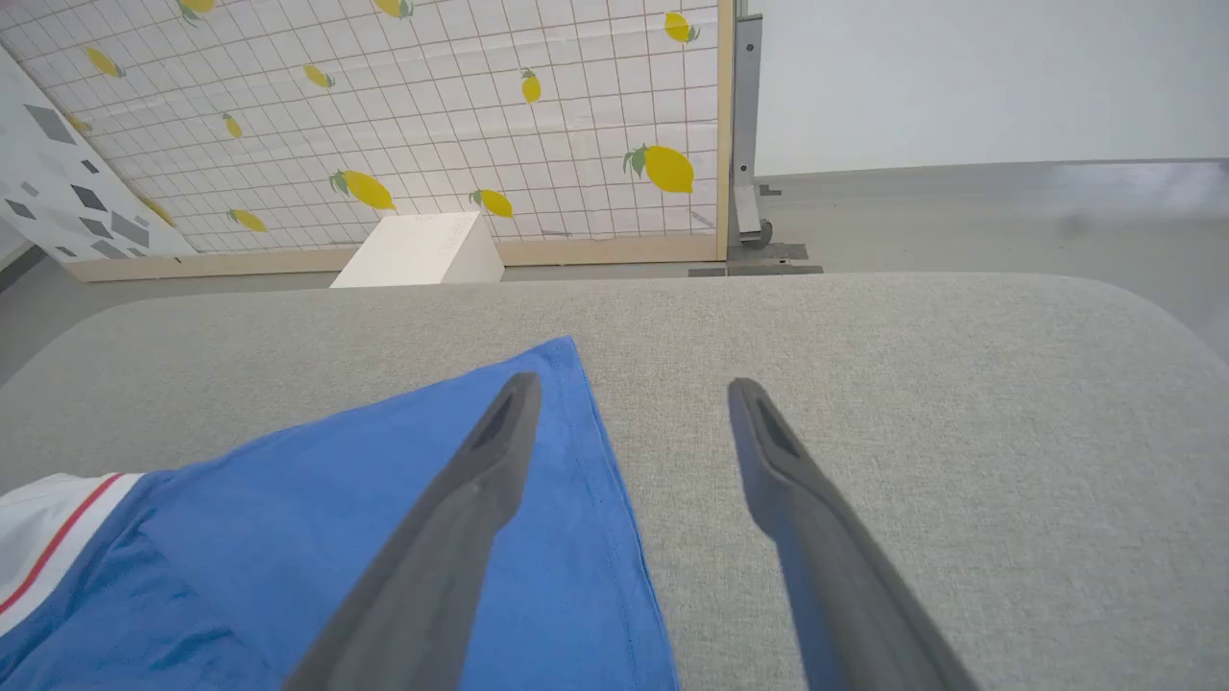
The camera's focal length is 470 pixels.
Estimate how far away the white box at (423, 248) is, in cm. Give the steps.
Physical size ~ 26.2 cm
Endpoints: (356, 251), (494, 246)
Apparent size = sqrt((494 - 356)**2 + (251 - 246)**2) = 138 px
Depth = focal length * physical size / apparent size = 470 * 26.2 / 138 = 89.2 cm
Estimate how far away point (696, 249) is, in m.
0.927
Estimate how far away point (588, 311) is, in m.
0.377
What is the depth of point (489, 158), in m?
0.844
